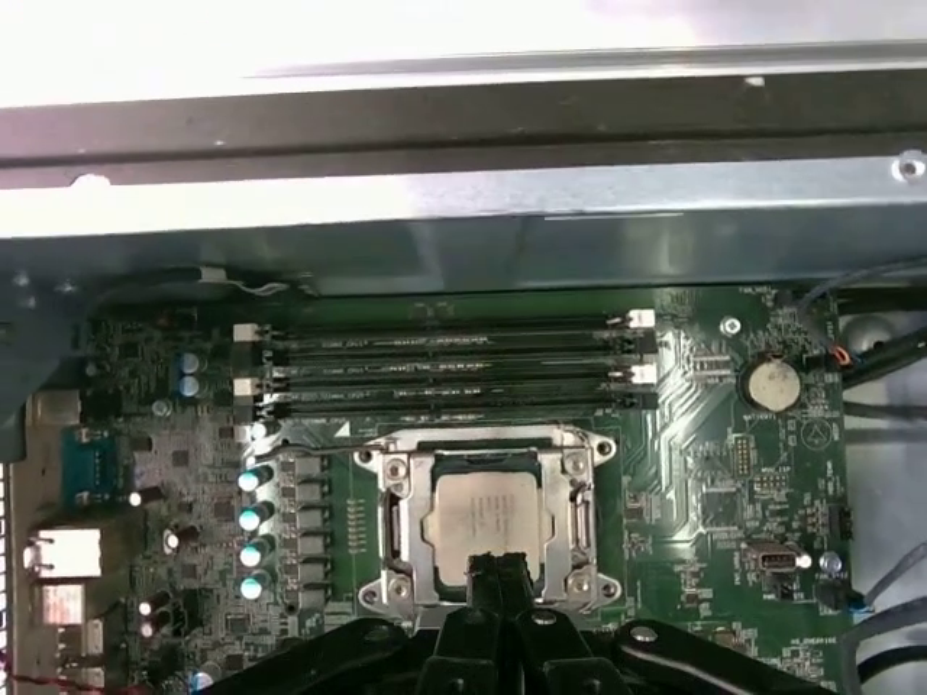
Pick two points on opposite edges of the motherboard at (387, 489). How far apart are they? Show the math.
Real span: about 30.5 cm
Edges: (61, 493), (844, 485)
Apparent span = sqrt((844 - 61)^2 + (493 - 485)^2) = 783 px
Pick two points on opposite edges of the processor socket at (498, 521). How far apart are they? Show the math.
Real span: about 8.3 cm
Edges: (378, 525), (594, 519)
Apparent span = sqrt((594 - 378)^2 + (525 - 519)^2) = 216 px
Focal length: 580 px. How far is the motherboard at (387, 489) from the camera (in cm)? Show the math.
Depth = focal length * real span / apparent span = 580 * 30.5 / 783 = 22.6 cm
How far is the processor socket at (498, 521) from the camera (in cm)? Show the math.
Depth = focal length * real span / apparent span = 580 * 8.3 / 216 = 22.3 cm
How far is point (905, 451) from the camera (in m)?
0.24
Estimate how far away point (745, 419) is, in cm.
22.6
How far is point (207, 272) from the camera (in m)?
0.18
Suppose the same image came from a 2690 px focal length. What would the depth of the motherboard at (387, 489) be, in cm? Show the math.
Depth = focal length * real span / apparent span = 2690 * 30.5 / 783 = 104.8 cm
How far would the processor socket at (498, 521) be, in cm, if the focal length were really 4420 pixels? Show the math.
Depth = focal length * real span / apparent span = 4420 * 8.3 / 216 = 169.8 cm
